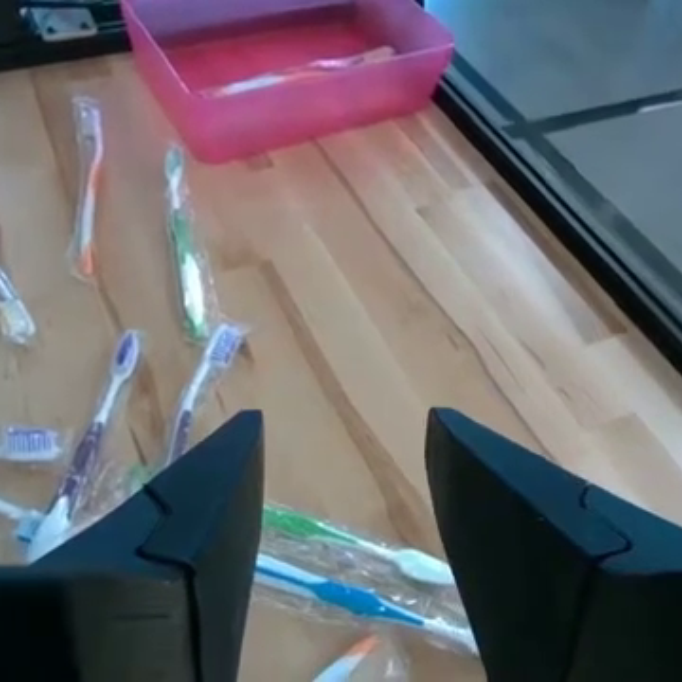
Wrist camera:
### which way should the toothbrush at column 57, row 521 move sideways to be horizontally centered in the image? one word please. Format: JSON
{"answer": "right"}

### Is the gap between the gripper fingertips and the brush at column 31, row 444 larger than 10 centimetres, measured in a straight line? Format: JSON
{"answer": true}

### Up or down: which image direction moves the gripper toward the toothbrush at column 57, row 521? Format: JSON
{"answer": "down"}

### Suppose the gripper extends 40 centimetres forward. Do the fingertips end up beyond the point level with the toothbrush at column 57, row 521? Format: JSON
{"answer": true}

